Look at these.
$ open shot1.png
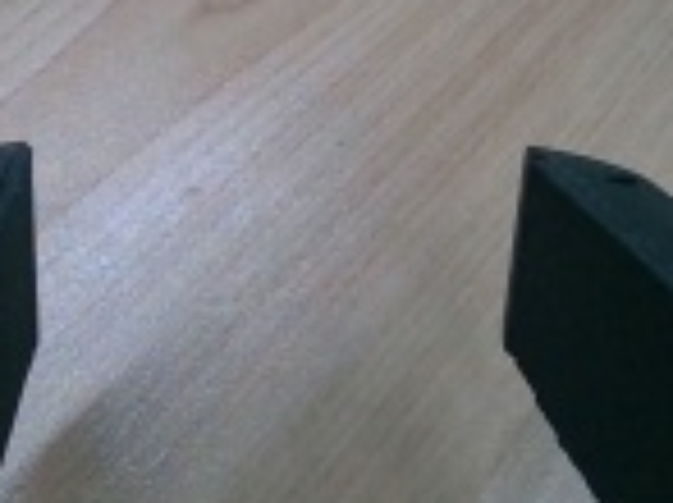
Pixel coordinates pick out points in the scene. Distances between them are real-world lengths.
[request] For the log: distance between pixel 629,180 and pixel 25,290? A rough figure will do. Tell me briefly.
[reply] Around 0.06 m.
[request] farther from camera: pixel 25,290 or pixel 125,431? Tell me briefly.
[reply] Pixel 125,431 is further away.
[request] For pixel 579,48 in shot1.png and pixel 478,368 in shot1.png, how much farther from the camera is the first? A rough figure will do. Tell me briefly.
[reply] Close to 0.03 m.
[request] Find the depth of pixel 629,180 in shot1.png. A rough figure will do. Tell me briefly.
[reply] 0.09 m or so.
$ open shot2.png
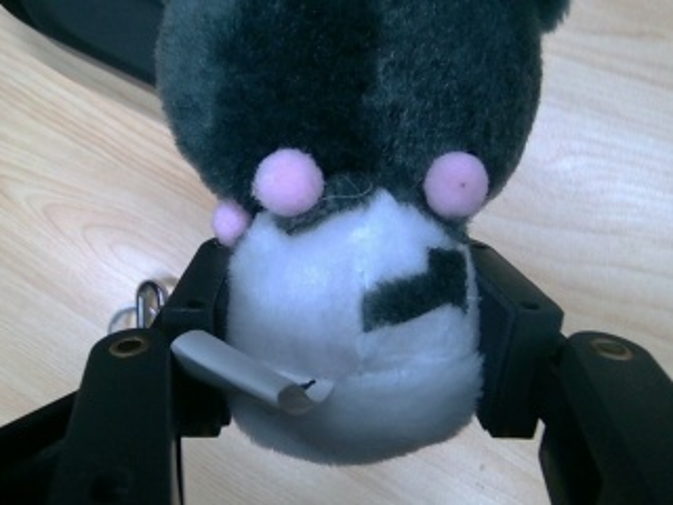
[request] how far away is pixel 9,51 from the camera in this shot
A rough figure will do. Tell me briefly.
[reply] Approximately 0.27 m.
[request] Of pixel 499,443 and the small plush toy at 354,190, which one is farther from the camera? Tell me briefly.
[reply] The farther one is pixel 499,443.
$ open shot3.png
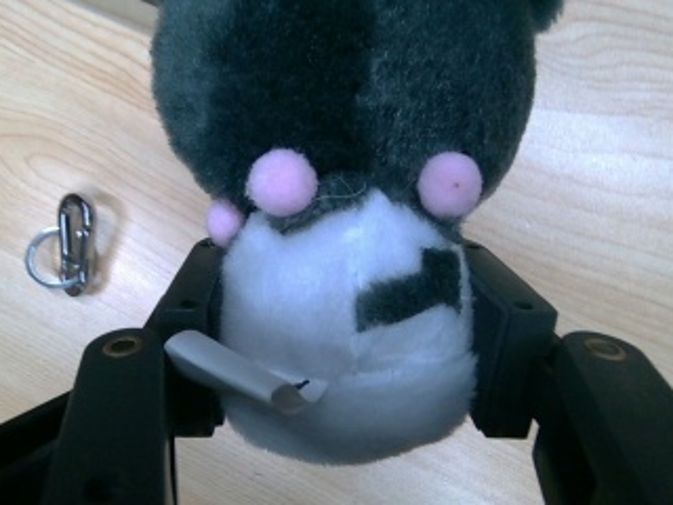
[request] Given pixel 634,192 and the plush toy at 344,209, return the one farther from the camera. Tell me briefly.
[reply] Looks like pixel 634,192.
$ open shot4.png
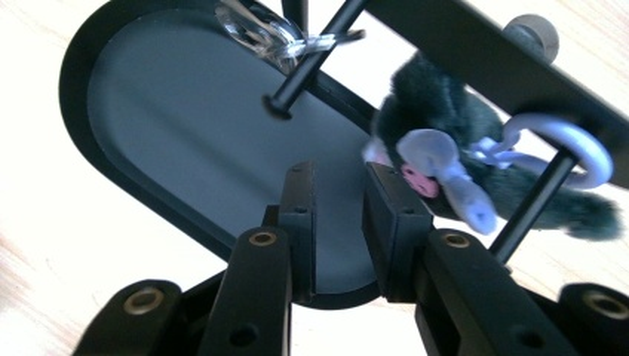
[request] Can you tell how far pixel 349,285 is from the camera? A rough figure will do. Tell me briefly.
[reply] That's 0.26 m.
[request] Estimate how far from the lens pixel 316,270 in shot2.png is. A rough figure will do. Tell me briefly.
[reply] 0.07 m or so.
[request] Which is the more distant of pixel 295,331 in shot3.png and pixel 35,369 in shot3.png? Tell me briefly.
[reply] That's pixel 35,369 in shot3.png.
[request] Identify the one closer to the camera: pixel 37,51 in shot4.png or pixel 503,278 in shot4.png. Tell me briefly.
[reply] Pixel 503,278 in shot4.png sits closer.
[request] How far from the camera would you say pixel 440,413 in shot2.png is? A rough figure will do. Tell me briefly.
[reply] It's 0.08 m away.
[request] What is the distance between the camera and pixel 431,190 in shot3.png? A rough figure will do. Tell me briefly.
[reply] Roughly 0.07 m from the viewpoint.
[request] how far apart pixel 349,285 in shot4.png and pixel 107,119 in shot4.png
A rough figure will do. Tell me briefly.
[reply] 0.24 m
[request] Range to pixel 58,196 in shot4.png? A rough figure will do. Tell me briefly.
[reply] 0.26 m from the camera.
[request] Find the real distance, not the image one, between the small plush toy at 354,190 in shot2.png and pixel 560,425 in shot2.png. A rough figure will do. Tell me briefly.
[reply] My estimate is 0.05 m.
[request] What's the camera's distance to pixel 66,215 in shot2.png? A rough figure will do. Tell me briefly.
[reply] Close to 0.27 m.
